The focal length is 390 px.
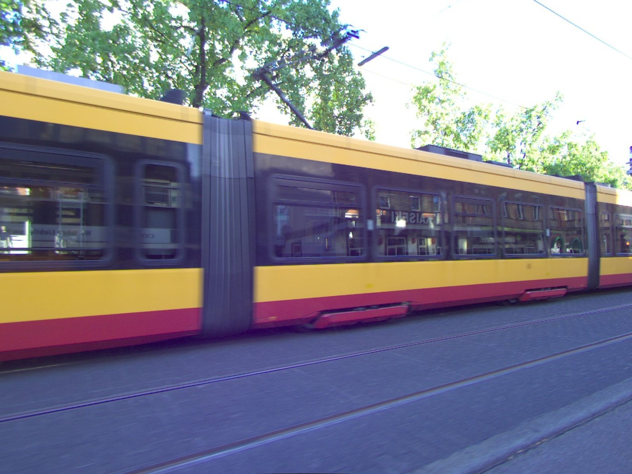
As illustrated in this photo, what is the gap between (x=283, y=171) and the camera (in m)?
5.92

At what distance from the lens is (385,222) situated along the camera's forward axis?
713cm

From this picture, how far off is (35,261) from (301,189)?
3.58m

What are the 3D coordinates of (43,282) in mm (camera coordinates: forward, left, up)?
(4193, 2988, -480)

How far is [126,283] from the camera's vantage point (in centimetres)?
467

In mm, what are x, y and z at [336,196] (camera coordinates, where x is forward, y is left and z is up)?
(9457, -503, 952)

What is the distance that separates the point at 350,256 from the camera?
6.51 metres

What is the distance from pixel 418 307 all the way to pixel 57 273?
5.86m

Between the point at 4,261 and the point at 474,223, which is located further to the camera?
the point at 474,223

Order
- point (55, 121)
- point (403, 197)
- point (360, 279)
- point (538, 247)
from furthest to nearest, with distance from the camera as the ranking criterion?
point (538, 247) → point (403, 197) → point (360, 279) → point (55, 121)

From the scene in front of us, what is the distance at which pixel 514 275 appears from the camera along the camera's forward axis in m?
9.36

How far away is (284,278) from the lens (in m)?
5.95

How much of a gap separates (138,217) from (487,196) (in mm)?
7281

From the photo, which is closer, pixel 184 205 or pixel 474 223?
pixel 184 205

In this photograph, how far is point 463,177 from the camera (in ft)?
27.7

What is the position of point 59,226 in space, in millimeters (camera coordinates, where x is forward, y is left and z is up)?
(4265, 2858, 111)

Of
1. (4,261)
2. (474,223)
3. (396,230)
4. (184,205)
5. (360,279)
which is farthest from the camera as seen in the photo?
(474,223)

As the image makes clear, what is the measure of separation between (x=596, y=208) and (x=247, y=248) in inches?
453

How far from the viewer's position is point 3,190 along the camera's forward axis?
4065mm

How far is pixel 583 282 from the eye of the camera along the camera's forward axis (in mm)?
11370

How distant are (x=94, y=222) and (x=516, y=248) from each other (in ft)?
29.9

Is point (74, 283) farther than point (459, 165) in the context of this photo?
No

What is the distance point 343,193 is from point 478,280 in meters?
3.54
